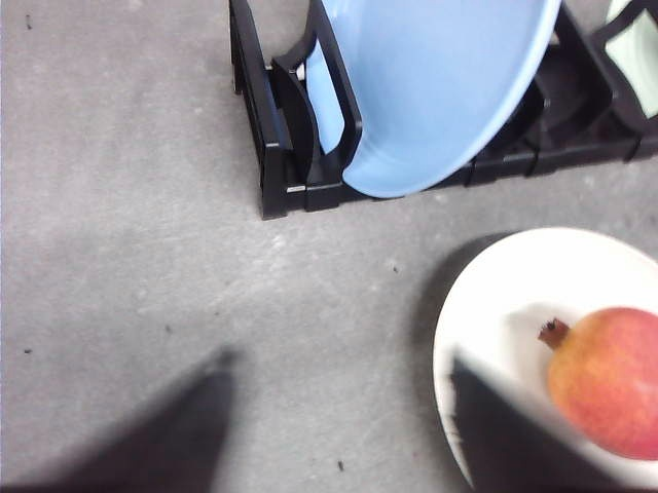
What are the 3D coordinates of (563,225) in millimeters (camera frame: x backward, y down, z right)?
(-355, -15, 167)

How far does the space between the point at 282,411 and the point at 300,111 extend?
0.652 feet

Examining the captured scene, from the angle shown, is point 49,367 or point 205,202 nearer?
point 49,367

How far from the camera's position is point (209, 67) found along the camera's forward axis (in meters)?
0.36

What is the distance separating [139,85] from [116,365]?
0.20 m

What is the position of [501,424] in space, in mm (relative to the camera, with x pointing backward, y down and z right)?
(-96, 37, 33)

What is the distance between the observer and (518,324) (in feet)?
1.02

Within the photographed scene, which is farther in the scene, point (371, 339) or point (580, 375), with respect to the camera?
point (371, 339)

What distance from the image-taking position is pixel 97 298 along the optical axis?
275mm

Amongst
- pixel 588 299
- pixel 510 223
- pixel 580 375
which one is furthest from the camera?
pixel 510 223

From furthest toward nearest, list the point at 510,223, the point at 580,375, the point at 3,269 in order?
1. the point at 510,223
2. the point at 3,269
3. the point at 580,375

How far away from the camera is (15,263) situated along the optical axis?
0.905 ft

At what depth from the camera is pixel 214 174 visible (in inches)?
12.74

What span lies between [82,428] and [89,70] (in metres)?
0.25

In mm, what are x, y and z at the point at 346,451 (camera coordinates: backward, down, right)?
(-263, 116, 3)

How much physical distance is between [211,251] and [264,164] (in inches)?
2.89

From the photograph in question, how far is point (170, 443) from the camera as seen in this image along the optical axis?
0.280 feet

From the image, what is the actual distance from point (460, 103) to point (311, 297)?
5.71 inches

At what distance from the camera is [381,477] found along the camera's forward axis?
0.26m

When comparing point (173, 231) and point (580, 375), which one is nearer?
point (580, 375)

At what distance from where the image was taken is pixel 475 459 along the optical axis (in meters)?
0.12

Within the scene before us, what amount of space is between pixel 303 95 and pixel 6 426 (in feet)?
0.86

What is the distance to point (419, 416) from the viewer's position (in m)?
0.28
